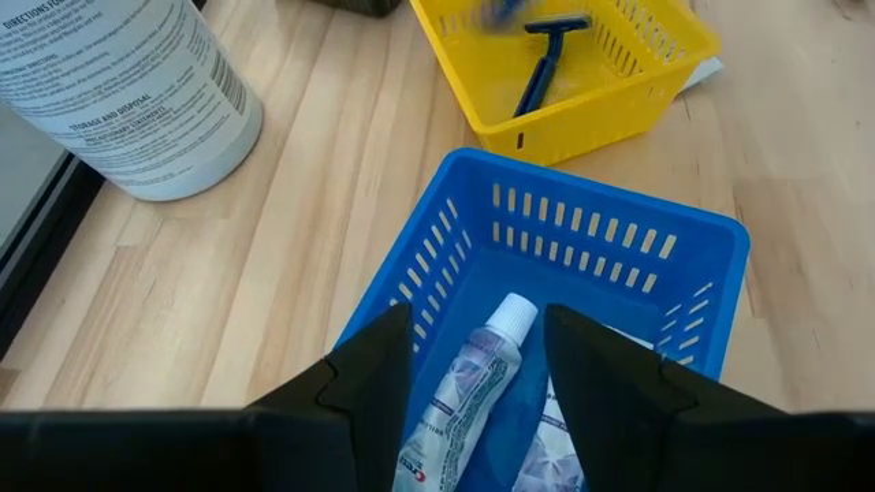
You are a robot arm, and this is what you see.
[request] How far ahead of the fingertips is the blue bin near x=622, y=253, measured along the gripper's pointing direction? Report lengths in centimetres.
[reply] ~7.4 centimetres
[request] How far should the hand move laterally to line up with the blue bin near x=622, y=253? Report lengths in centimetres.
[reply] 6.4 centimetres right
